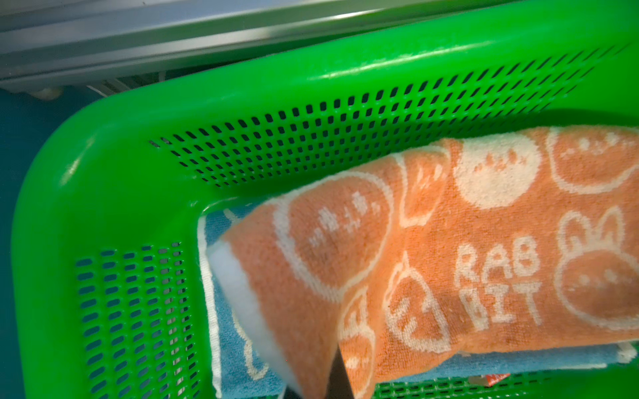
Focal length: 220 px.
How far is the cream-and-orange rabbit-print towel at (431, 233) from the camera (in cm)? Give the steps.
Actual span: about 12.1 cm
Endpoints: (413, 149), (458, 351)
Span in pixels = sqrt((458 - 413)^2 + (351 - 149)^2) = 207 px
Distance from the camera = focal length * actual span / span in pixels = 220 * 12.1 / 207 = 12.9 cm
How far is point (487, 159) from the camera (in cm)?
12.7
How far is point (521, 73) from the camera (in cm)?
11.9
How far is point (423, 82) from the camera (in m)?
0.12
